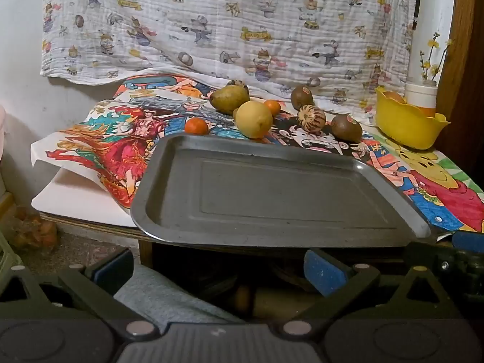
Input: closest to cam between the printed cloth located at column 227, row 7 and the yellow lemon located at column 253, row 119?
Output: the yellow lemon
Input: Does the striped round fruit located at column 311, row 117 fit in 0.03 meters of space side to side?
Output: no
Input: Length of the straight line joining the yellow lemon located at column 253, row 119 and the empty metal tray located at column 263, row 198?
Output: 0.153 meters
